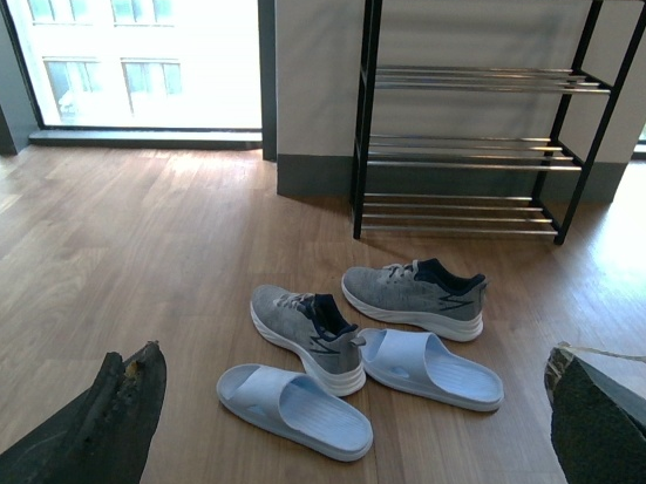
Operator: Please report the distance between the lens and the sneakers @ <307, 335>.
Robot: In this image, the depth of the sneakers @ <307, 335> is roughly 72.6 cm.
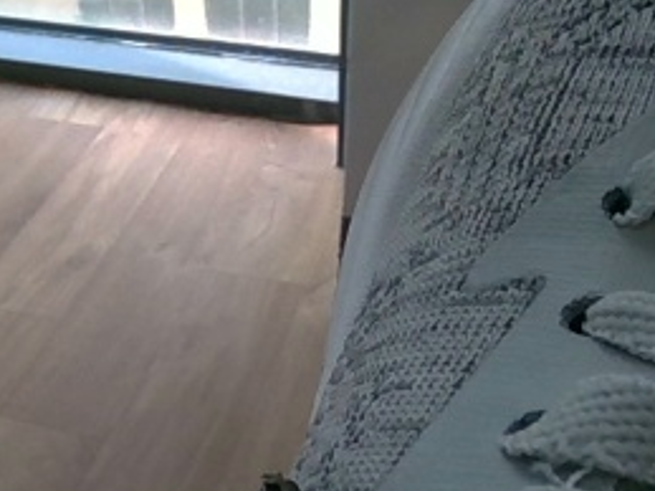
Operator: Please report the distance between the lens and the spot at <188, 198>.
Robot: In this image, the depth of the spot at <188, 198> is roughly 119.1 cm.
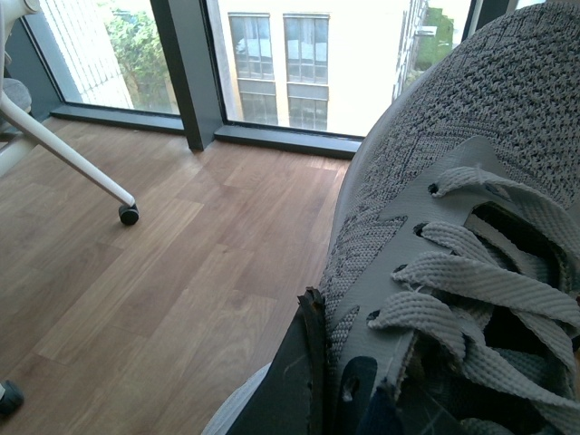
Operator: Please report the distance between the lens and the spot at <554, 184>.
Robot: In this image, the depth of the spot at <554, 184> is roughly 10.4 cm.
